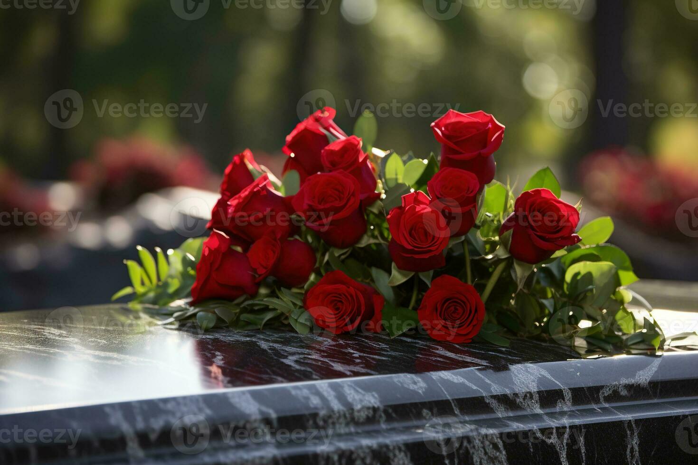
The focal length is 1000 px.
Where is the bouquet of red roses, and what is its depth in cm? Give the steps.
Pixel: (399, 246)
Edge pixels: (139, 250), (629, 263)
Apparent span = √((629 − 139)² + (263 − 250)²) = 490 px
Physical span ≈ 43.0 cm
Depth = focal length × physical span / apparent span = 1000 × 43.0 / 490 = 87.8 cm
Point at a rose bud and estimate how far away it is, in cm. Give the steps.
Pixel: (417, 234)
Edge pixels: (412, 192), (421, 271)
Apparent span = √((421 − 412)² + (271 − 192)²) = 80 px
Physical span ≈ 6.4 cm
Depth = focal length × physical span / apparent span = 1000 × 6.4 / 80 = 80.0 cm
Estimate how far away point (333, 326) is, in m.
0.873
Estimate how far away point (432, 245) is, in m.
0.811
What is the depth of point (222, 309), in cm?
91.3
